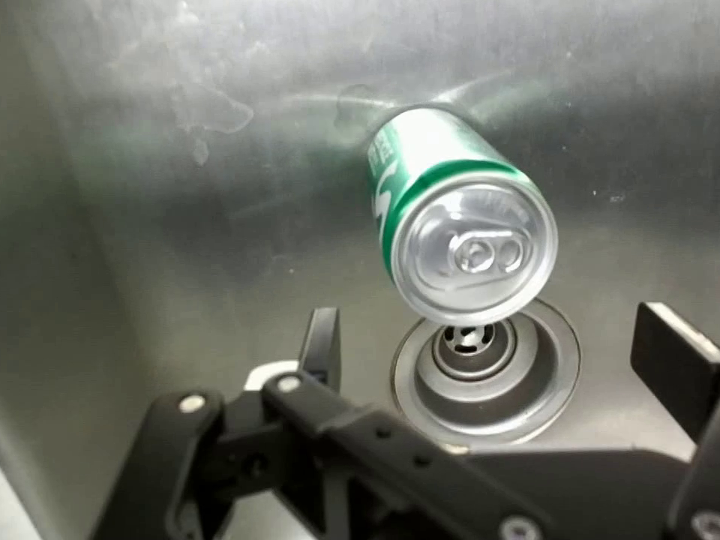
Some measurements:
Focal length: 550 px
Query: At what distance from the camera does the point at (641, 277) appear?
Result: 291 millimetres
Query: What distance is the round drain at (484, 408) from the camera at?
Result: 328 millimetres
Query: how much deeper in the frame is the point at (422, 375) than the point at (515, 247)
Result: 148 millimetres
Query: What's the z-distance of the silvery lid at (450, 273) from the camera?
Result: 174 millimetres
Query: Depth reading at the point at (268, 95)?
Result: 243 millimetres
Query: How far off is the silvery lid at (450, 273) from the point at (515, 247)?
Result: 22 millimetres
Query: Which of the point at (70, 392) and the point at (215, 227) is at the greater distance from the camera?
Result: the point at (215, 227)
